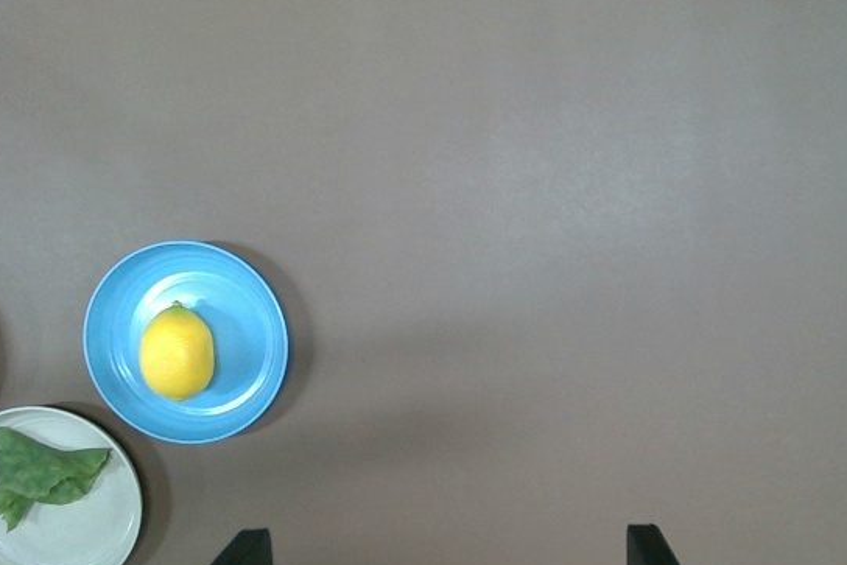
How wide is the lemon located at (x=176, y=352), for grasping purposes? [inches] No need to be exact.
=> About 3 inches
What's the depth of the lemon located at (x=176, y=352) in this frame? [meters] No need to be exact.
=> About 0.54 meters
